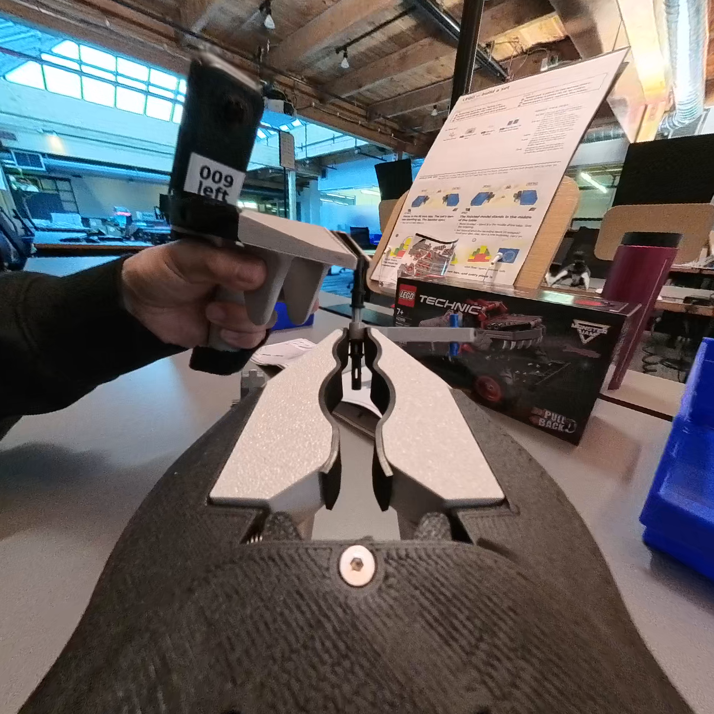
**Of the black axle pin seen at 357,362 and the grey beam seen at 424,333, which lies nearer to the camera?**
the black axle pin

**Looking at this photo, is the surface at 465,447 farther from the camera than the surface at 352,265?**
nope

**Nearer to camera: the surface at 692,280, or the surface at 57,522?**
the surface at 57,522

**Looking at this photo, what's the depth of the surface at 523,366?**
approximately 33.4 centimetres

